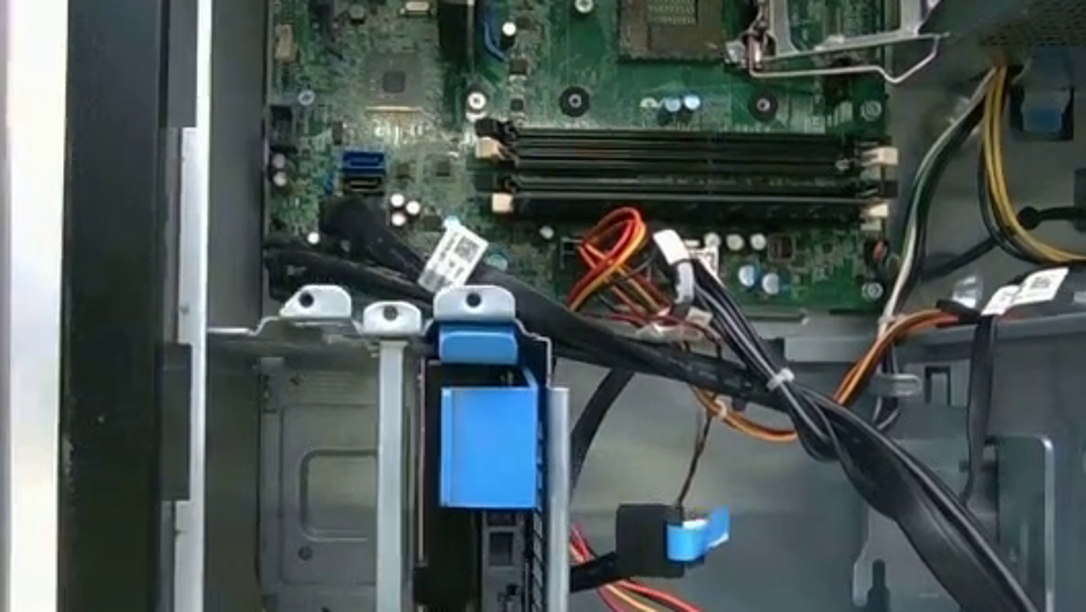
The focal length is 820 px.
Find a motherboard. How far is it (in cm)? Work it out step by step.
Position in the image: (510, 44)
Endpoints: (272, 88), (885, 88)
Apparent span = 885 - 272 = 613 px
True span ≈ 24.2 cm
Depth = focal length · true span / apparent span = 820 · 24.2 / 613 = 32.4 cm
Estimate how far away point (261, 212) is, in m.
0.31
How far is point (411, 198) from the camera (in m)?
0.32
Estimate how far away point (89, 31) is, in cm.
16.0
